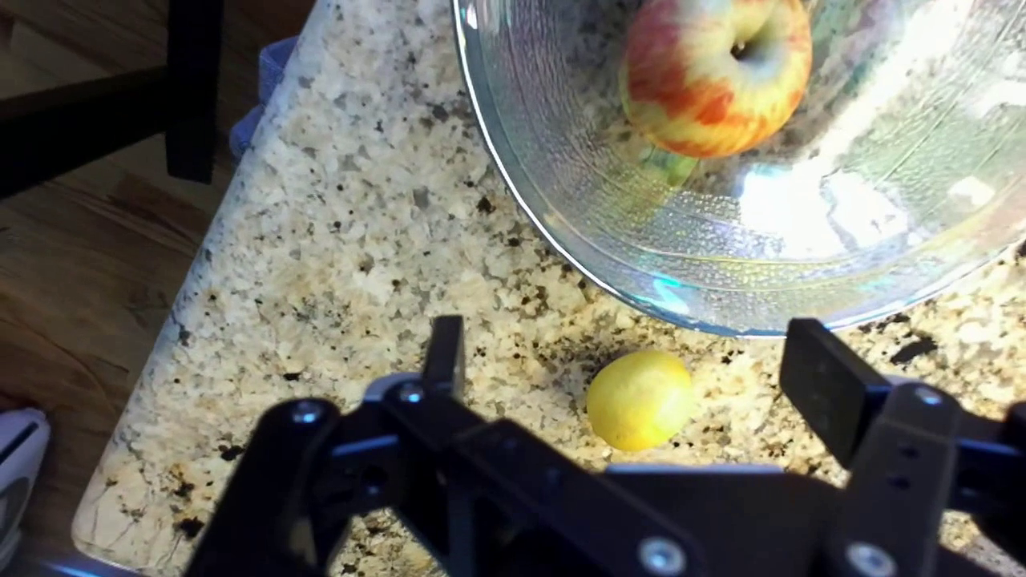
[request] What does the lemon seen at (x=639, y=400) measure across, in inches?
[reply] About 2.7in across.
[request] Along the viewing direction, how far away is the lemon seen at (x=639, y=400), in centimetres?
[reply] It's 34.9cm away.
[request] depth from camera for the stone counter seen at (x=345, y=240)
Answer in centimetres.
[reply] Estimated at 34.4cm.
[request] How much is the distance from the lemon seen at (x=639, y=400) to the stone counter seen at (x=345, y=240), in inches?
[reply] Estimated: 7.8in.
